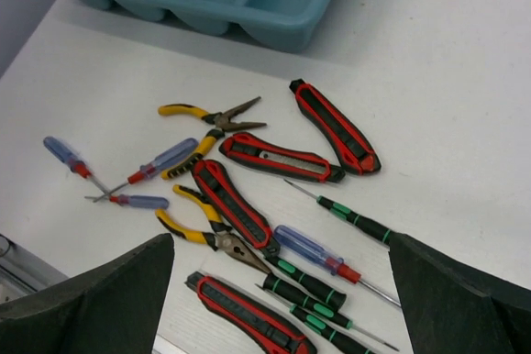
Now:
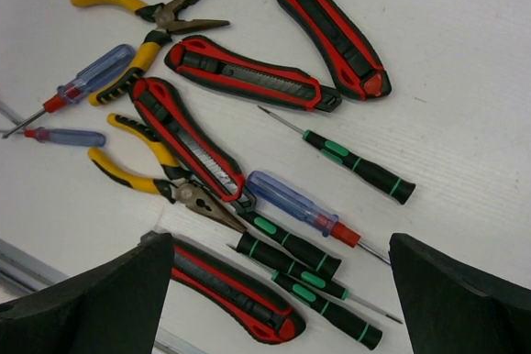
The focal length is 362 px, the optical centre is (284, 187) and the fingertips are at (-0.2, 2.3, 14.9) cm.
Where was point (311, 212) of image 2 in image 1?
[322, 256]
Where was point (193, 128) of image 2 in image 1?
[235, 194]
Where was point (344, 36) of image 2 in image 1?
[346, 131]
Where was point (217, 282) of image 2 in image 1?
[246, 314]
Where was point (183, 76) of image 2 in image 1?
[231, 159]
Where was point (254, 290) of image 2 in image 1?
[275, 318]
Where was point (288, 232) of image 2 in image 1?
[303, 272]
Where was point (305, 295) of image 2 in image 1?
[317, 324]
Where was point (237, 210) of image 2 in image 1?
[264, 255]
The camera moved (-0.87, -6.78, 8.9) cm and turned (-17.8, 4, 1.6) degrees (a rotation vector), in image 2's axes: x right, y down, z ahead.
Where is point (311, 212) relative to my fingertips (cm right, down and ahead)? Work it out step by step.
Match in image 1: (322, 256)
Lens distortion: small
Without the rotation = (322, 256) rotated by (17.8, -4, -1.6) degrees = (296, 142)
Disparity in y = 142 − 212 = -70 px
Pixels from centre = 142 − 187 = -45 px
Depth = (focal length × move down − pixels from centre × move ahead) / disparity = (362 × (-6.78) − (-45) × 8.9) / (-70) = (-2454.36 − (-400.5)) / (-70) = -2053.86 / (-70) = 29.3 cm
Right of the camera = (x − centre x) × depth / focal length = (311 − 284) × 29.3 / 362 = 2.2 cm
Down from the camera = (y − centre y) × depth / focal length = (212 − 187) × 29.3 / 362 = 2.0 cm
Offset = (right, down, depth) − fingertips = (2.2, 2.0, 29.3) − (-0.2, 2.3, 14.9) = (2.4, -0.3, 14.4) cm
If I closed now, would that point be between the fingertips? no
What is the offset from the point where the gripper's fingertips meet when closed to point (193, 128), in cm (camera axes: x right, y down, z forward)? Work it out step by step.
Match in image 1: (235, 194)
Lens distortion: small
Without the rotation = (235, 194) rotated by (17.8, -4, -1.6) degrees = (205, 80)
Disparity in y = 80 − 128 = -48 px
Pixels from centre = 80 − 187 = -107 px
Depth = (focal length × move down − pixels from centre × move ahead) / disparity = (362 × (-6.78) − (-107) × 8.9) / (-48) = (-2454.36 − (-952.3)) / (-48) = -1502.06 / (-48) = 31.3 cm
Right of the camera = (x − centre x) × depth / focal length = (193 − 284) × 31.3 / 362 = -7.9 cm
Down from the camera = (y − centre y) × depth / focal length = (128 − 187) × 31.3 / 362 = -5.1 cm
Offset = (right, down, depth) − fingertips = (-7.9, -5.1, 31.3) − (-0.2, 2.3, 14.9) = (-7.7, -7.4, 16.4) cm
If I closed now, would that point be between the fingertips? no
